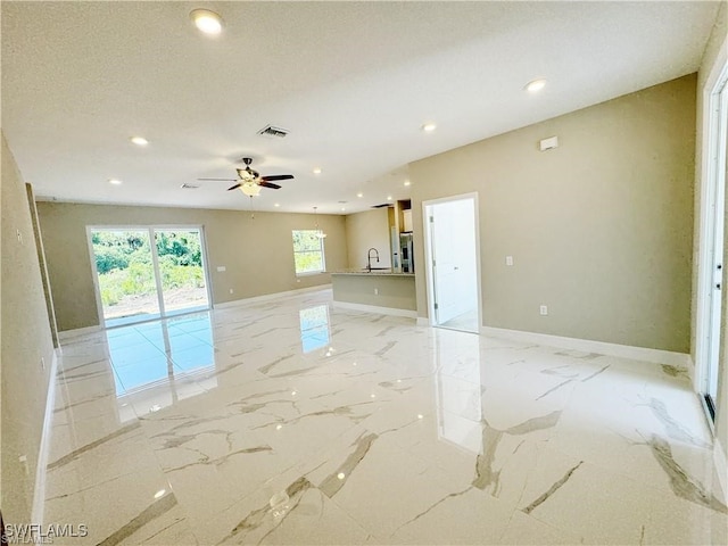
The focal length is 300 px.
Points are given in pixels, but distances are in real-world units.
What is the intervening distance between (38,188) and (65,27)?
15.8 ft

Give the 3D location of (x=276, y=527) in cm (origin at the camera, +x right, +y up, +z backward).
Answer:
(-44, -127, -149)

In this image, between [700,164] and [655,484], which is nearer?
[655,484]

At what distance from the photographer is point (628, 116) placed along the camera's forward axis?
2.93 m

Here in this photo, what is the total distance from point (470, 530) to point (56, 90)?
3.89m

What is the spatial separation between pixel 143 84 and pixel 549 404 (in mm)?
4016

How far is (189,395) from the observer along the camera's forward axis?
3.01 meters

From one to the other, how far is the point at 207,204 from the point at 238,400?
5940 millimetres

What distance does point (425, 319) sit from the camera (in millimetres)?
4953

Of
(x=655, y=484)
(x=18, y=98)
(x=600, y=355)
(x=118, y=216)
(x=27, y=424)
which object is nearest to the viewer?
(x=655, y=484)

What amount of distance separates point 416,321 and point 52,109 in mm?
4938

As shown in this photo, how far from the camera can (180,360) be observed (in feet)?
13.6

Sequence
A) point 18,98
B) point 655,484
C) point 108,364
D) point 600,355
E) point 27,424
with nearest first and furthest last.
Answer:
point 655,484 → point 27,424 → point 18,98 → point 600,355 → point 108,364

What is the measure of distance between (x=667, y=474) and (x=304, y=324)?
4.87 meters

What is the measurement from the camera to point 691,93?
2617 mm

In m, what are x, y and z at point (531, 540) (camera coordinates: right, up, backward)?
(0.76, -1.21, -1.35)

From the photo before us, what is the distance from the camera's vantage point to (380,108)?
9.32 ft

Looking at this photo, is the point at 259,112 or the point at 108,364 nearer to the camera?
the point at 259,112

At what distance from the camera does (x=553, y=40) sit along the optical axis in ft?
6.62

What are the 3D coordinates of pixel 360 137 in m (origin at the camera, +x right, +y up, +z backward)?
(-0.05, 1.61, -3.51)

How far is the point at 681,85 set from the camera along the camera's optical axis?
265 centimetres

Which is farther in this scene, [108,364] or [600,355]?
[108,364]

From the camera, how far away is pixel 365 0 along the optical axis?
1.60 meters
